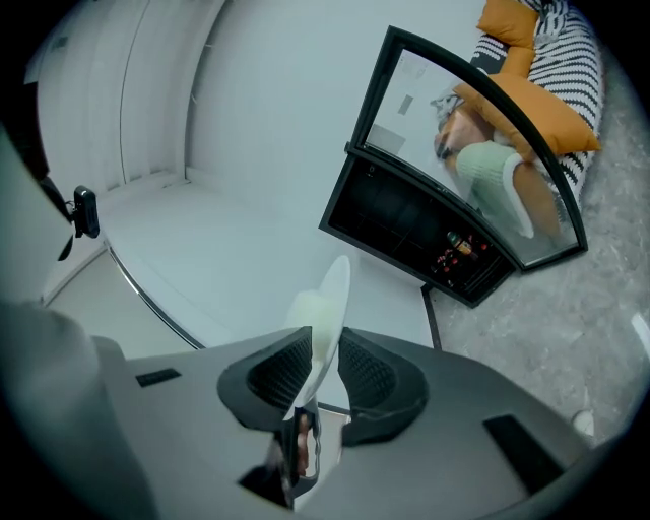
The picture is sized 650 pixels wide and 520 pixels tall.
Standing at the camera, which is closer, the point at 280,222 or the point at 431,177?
the point at 431,177

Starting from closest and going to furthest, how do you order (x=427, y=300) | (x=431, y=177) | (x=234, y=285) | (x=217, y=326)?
(x=431, y=177) < (x=217, y=326) < (x=234, y=285) < (x=427, y=300)

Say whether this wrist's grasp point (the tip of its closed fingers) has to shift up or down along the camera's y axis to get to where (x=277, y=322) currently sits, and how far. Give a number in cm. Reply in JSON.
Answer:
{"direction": "down", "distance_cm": 24.9}

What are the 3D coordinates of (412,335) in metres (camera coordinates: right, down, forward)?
(0.536, 0.488, 0.793)

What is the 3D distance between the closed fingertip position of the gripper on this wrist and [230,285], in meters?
0.735

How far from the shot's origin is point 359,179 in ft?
2.505

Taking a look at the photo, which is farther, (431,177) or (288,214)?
(288,214)

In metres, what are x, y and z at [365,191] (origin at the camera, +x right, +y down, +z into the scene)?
(0.222, -0.353, 0.790)

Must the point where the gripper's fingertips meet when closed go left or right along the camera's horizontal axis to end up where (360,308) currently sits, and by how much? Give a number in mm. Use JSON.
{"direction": "right", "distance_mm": 211}

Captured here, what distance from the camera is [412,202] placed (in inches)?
29.23

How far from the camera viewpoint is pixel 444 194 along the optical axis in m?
0.404

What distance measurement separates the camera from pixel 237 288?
67.9 cm

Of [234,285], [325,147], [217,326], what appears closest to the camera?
[217,326]

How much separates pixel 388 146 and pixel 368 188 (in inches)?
15.40

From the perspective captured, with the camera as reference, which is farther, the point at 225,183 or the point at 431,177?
the point at 225,183

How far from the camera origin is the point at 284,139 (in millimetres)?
846

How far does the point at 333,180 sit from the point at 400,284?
90.8 centimetres

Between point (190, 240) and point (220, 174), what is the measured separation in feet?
2.306

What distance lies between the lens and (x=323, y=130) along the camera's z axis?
77.0 cm

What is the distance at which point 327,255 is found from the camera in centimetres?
107.6

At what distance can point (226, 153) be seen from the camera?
977mm

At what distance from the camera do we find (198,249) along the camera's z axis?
28.98 inches

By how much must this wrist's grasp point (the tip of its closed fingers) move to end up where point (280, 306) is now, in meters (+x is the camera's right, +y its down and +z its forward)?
(-0.205, 0.192, 0.596)

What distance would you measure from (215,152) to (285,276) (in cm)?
122.8

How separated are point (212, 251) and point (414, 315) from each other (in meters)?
1.342

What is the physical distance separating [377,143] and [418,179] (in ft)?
0.557

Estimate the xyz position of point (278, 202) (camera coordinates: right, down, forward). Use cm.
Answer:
(-34.9, -40.3, 110.4)
